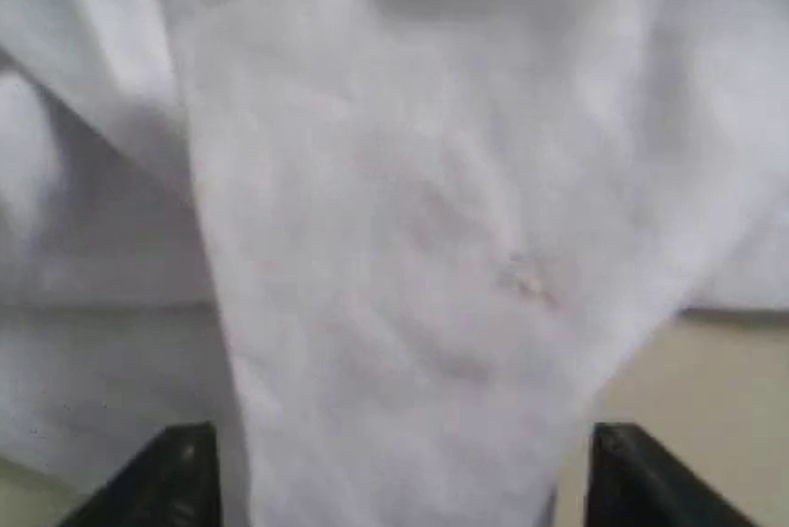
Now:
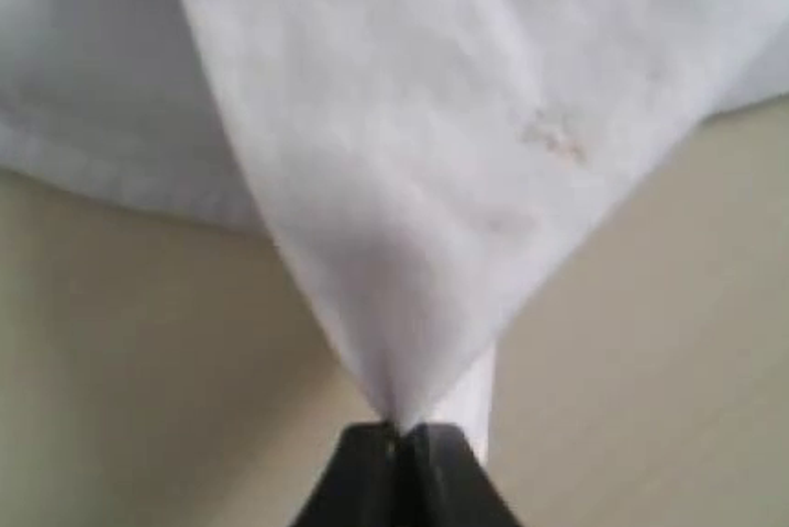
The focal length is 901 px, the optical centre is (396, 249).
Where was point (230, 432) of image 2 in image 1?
out of view
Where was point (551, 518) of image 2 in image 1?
out of view
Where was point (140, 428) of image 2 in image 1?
out of view
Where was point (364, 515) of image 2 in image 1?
on the gripper
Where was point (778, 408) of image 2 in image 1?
out of view
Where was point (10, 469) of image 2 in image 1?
out of view
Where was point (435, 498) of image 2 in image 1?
on the gripper
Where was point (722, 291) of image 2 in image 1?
out of view
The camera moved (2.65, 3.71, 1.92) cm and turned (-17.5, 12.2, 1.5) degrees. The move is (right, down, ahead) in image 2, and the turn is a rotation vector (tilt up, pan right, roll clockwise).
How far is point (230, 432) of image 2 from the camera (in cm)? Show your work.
In image 1: out of view, so can't triangulate
Depth ≈ 16.7 cm
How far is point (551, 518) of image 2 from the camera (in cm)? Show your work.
In image 1: out of view, so can't triangulate
Depth ≈ 19.2 cm
